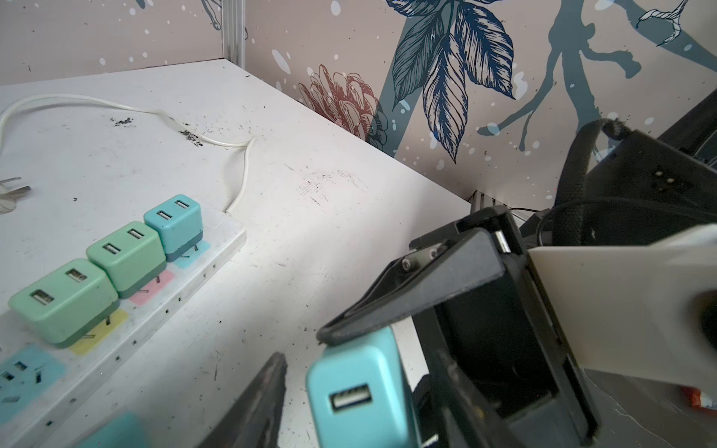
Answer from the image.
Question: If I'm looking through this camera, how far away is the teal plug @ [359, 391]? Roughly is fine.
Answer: 3 inches, roughly.

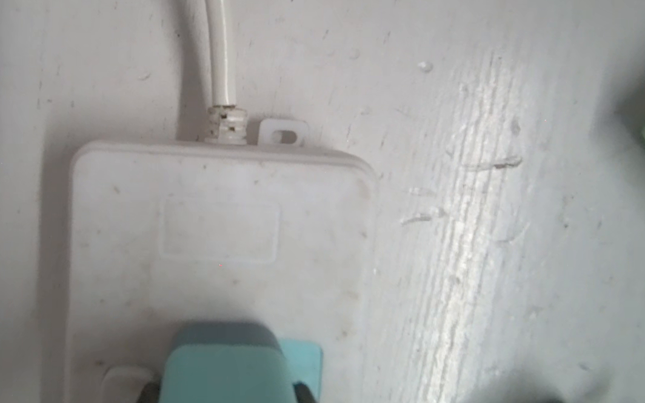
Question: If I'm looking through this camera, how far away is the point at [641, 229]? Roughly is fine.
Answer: 6 inches, roughly.

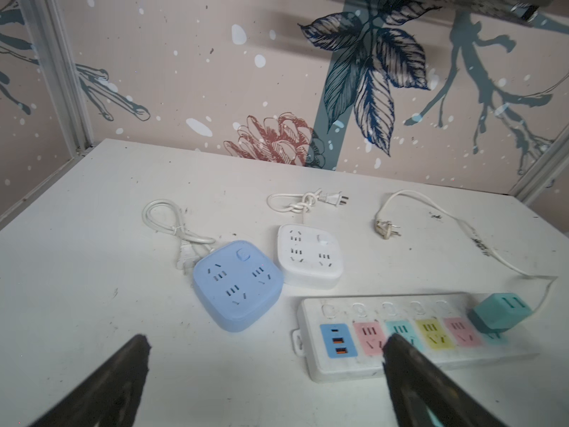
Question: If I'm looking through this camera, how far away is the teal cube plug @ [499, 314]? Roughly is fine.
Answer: 12 inches, roughly.

